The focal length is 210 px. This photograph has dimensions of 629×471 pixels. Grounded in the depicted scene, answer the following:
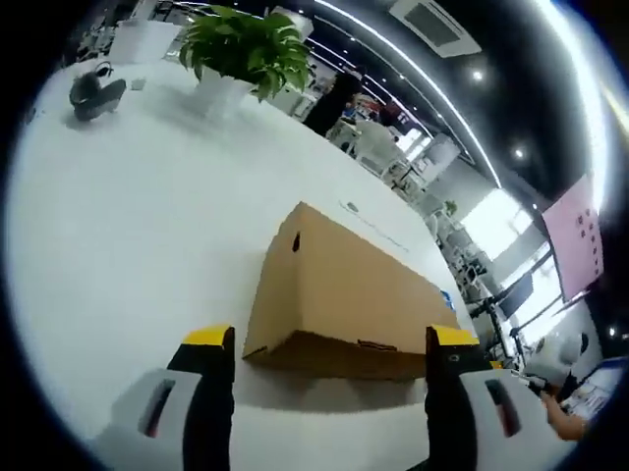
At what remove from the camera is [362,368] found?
6.54 inches

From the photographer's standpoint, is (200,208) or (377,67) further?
(377,67)

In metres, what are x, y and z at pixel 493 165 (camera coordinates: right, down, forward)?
(4.163, -1.833, 3.676)

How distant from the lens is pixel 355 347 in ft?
0.395

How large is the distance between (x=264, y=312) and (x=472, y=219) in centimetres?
587.0

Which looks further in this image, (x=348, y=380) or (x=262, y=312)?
(x=348, y=380)

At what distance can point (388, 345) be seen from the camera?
13.4 cm

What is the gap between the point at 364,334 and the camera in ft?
0.415

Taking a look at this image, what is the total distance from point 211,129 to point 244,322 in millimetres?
427

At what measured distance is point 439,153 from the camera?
3093mm

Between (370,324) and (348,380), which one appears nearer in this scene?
(370,324)

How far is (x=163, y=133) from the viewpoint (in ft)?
0.859

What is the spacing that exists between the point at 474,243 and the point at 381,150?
10.782 feet

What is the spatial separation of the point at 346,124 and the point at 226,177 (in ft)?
9.553

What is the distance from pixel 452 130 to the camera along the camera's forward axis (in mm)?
4342

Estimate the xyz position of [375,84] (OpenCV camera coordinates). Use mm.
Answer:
(1481, -4635, 4857)

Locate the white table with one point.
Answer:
(118,226)

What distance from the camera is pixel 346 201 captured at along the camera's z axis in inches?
21.92
